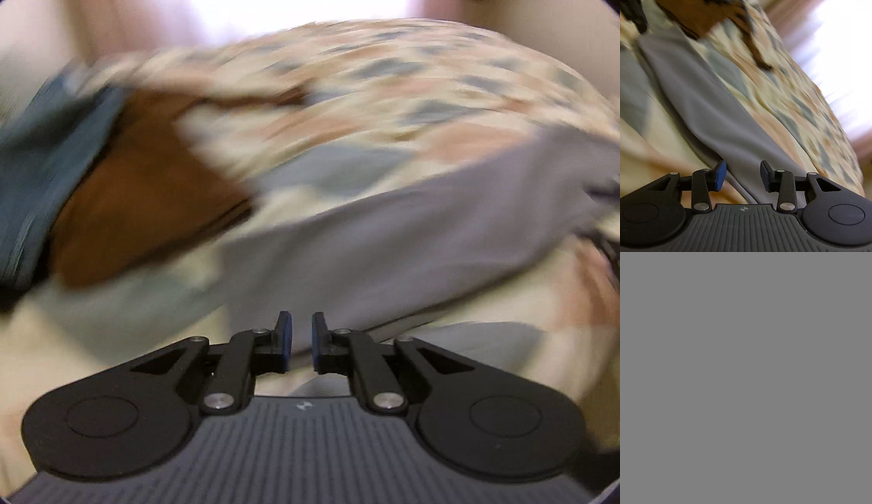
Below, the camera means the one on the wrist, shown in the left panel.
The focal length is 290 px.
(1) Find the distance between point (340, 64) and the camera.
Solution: 64.7 cm
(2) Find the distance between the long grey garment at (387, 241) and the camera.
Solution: 24.8 cm
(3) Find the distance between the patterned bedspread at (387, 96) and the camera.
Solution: 50.3 cm
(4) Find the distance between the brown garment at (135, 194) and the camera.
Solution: 25.2 cm
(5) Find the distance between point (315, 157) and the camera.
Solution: 35.7 cm
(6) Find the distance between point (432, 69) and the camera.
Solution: 57.0 cm
